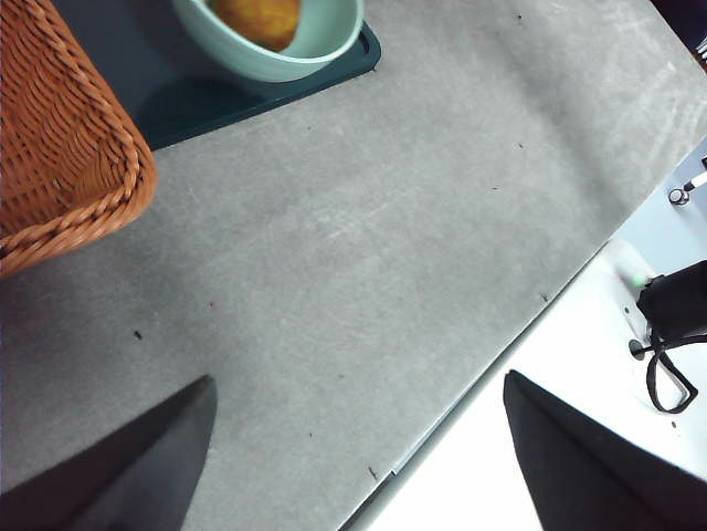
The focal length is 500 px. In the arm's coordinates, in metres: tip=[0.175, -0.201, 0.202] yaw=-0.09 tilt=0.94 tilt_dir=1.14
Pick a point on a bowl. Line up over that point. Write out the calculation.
Bowl: at (329, 27)
Where the gripper would land: (225, 474)
Offset right in the picture ≈ 0.023 m
Offset up in the picture ≈ 0.284 m
Picture right, in the arm's axes = (cos(yaw), sin(yaw)) = (cos(-0.09), sin(-0.09)) = (0.996, -0.090)
Picture up, in the arm's axes = (-sin(yaw), cos(yaw)) = (0.090, 0.996)
Move = offset right · picture right + offset up · picture up = 0.023 · (0.996, -0.090) + 0.284 · (0.090, 0.996) = (0.048, 0.281) m
Goal = tip + move = (0.175, -0.201) + (0.048, 0.281) = (0.223, 0.080) m
Distance to move = √(0.048² + 0.281²) = 0.285 m
Lined up to begin with (within 0.02 m)? 0.285 ≥ 0.02, so no
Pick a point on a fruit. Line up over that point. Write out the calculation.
Fruit: at (266, 22)
Where the gripper would land: (225, 474)
Offset right in the picture ≈ -0.020 m (measured in the arm's xy plane; from this camera angle, the point appears right of the landing spot)
Offset up in the picture ≈ 0.268 m
Picture right, in the arm's axes = (cos(yaw), sin(yaw)) = (cos(-0.09), sin(-0.09)) = (0.996, -0.090)
Picture up, in the arm's axes = (-sin(yaw), cos(yaw)) = (0.090, 0.996)
Move = offset right · picture right + offset up · picture up = -0.020 · (0.996, -0.090) + 0.268 · (0.090, 0.996) = (0.004, 0.269) m
Goal = tip + move = (0.175, -0.201) + (0.004, 0.269) = (0.179, 0.068) m
Distance to move = √(0.004² + 0.269²) = 0.269 m
Lined up to begin with (within 0.02 m)? 0.269 ≥ 0.02, so no
